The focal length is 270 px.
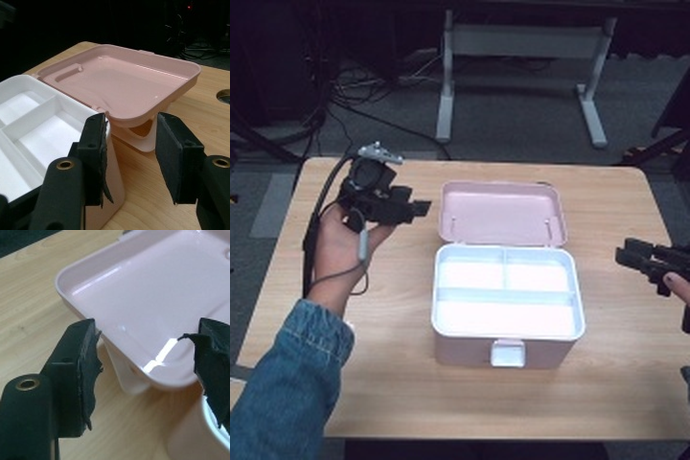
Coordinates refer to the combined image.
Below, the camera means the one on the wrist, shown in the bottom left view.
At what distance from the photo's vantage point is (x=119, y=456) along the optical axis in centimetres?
26.9

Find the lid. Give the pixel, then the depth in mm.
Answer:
[176, 279], 280 mm

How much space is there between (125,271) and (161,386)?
0.146 m

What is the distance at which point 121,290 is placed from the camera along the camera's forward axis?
0.890ft

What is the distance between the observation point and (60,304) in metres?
0.368

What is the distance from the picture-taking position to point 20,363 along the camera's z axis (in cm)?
31.8

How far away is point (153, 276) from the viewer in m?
0.282

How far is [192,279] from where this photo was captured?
0.280 meters

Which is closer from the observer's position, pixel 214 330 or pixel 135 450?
pixel 214 330

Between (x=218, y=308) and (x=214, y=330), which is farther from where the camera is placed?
(x=218, y=308)

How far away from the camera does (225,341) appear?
0.088m

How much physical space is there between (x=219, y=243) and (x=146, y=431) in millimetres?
233

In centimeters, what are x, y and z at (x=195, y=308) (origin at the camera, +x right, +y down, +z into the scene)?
(7.9, -3.6, 25.6)

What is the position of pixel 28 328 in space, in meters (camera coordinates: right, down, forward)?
(-0.110, -0.022, 0.345)

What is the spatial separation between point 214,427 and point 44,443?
0.132 meters

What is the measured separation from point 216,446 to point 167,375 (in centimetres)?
6.0

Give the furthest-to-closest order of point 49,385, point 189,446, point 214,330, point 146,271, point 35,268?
point 35,268
point 146,271
point 189,446
point 214,330
point 49,385

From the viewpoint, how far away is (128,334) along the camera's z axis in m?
0.238
